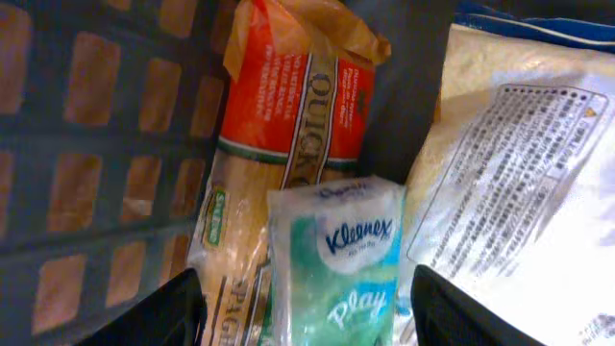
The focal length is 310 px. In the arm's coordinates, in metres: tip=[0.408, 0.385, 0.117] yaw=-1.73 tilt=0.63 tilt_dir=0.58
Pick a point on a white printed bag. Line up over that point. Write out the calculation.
White printed bag: at (519, 173)
Spot straight below the gripper: (333, 265)
Error right in the image ≈ 0.063 m
Error up in the image ≈ 0.034 m
Image right, in the arm's axes = (cos(yaw), sin(yaw)) = (cos(-1.73), sin(-1.73)) = (-0.159, -0.987)
Image up, in the arm's axes = (-sin(yaw), cos(yaw)) = (0.987, -0.159)
Move = error right × image right + error up × image up = 0.063 × (-0.159, -0.987) + 0.034 × (0.987, -0.159) = (0.024, -0.068) m
Goal = tip + move = (0.408, 0.385) + (0.024, -0.068) = (0.432, 0.317) m
Distance to move = √(0.024² + (-0.068)²) = 0.072 m
Already lined up (within 0.02 m)? 0.072 ≥ 0.02, so no
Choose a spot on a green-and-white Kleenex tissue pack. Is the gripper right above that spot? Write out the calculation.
Green-and-white Kleenex tissue pack: at (332, 260)
Spot straight below the gripper: (333, 265)
Error right in the image ≈ 0.000 m
Error up in the image ≈ 0.002 m
Image right, in the arm's axes = (cos(yaw), sin(yaw)) = (cos(-1.73), sin(-1.73)) = (-0.159, -0.987)
Image up, in the arm's axes = (-sin(yaw), cos(yaw)) = (0.987, -0.159)
Move = error right × image right + error up × image up = 0.000 × (-0.159, -0.987) + 0.002 × (0.987, -0.159) = (0.002, 0.000) m
Goal = tip + move = (0.408, 0.385) + (0.002, 0.000) = (0.410, 0.385) m
Distance to move = √(0.002² + 0.000²) = 0.002 m
Lined up (within 0.02 m)? 0.002 < 0.02, so yes
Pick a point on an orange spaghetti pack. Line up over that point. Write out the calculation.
Orange spaghetti pack: at (288, 107)
Spot straight below the gripper: (333, 265)
Error right in the image ≈ -0.023 m
Error up in the image ≈ 0.062 m
Image right, in the arm's axes = (cos(yaw), sin(yaw)) = (cos(-1.73), sin(-1.73)) = (-0.159, -0.987)
Image up, in the arm's axes = (-sin(yaw), cos(yaw)) = (0.987, -0.159)
Move = error right × image right + error up × image up = -0.023 × (-0.159, -0.987) + 0.062 × (0.987, -0.159) = (0.065, 0.013) m
Goal = tip + move = (0.408, 0.385) + (0.065, 0.013) = (0.473, 0.398) m
Distance to move = √(0.065² + 0.013²) = 0.066 m
Already lined up (within 0.02 m)? 0.066 ≥ 0.02, so no
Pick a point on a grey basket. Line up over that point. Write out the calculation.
Grey basket: at (86, 144)
Spot straight below the gripper: (333, 265)
Error right in the image ≈ -0.069 m
Error up in the image ≈ 0.044 m
Image right, in the arm's axes = (cos(yaw), sin(yaw)) = (cos(-1.73), sin(-1.73)) = (-0.159, -0.987)
Image up, in the arm's axes = (-sin(yaw), cos(yaw)) = (0.987, -0.159)
Move = error right × image right + error up × image up = -0.069 × (-0.159, -0.987) + 0.044 × (0.987, -0.159) = (0.054, 0.061) m
Goal = tip + move = (0.408, 0.385) + (0.054, 0.061) = (0.462, 0.446) m
Distance to move = √(0.054² + 0.061²) = 0.081 m
Already lined up (within 0.02 m)? 0.081 ≥ 0.02, so no
